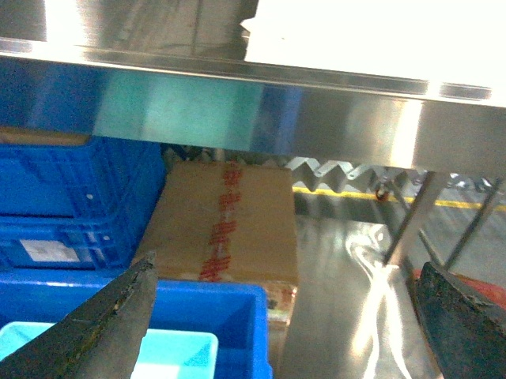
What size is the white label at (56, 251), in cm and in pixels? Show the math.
Actual span ≈ 9.7 cm
Endpoints: (27, 251), (74, 251)
Span in the image = 74 - 27 = 47 px
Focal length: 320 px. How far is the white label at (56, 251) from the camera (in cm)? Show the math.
Depth = focal length × actual span / span in the image = 320 × 9.7 / 47 = 66.0 cm
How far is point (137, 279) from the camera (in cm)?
8.4
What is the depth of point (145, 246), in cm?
72.9
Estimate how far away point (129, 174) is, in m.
0.674
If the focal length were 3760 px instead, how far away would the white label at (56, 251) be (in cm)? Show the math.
Depth = focal length × actual span / span in the image = 3760 × 9.7 / 47 = 776.0 cm
